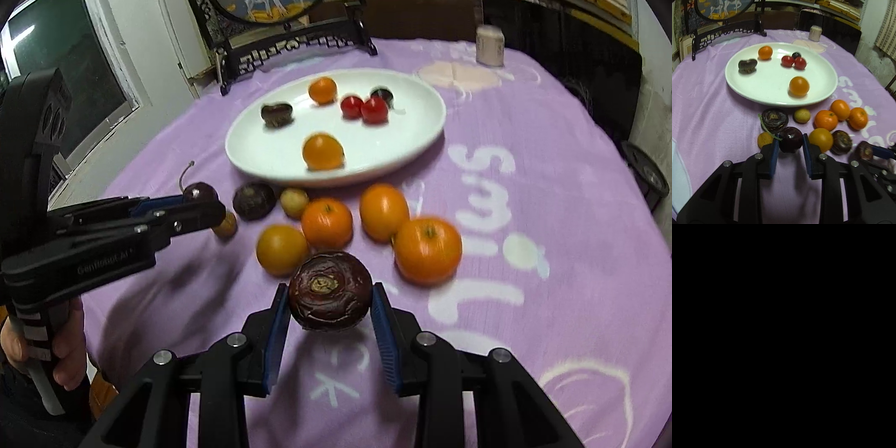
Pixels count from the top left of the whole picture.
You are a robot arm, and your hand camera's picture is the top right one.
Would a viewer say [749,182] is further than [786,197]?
No

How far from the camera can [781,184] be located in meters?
0.11

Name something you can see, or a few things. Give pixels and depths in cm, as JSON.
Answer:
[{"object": "small yellow fruit", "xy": [801, 115], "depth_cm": 15.9}, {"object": "white oval plate", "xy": [773, 96], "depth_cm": 19.0}, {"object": "dark cherry", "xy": [791, 142], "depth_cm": 10.8}]

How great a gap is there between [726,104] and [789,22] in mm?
1216

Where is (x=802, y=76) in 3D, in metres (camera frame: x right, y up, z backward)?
(0.044, 0.084, -0.238)

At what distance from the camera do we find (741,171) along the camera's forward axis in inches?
2.62

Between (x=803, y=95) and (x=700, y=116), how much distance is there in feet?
0.65

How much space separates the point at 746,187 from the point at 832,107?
175 mm

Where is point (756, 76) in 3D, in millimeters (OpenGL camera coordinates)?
(-60, 78, -220)

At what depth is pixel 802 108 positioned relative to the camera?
0.16m

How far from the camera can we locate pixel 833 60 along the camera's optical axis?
332 millimetres

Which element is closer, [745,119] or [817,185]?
[817,185]

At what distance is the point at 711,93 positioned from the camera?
7.06 inches

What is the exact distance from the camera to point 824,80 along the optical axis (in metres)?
0.23

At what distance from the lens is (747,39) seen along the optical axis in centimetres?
40.2

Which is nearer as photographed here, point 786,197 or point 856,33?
point 786,197

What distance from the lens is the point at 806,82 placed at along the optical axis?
178mm

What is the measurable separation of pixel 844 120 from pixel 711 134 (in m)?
0.24
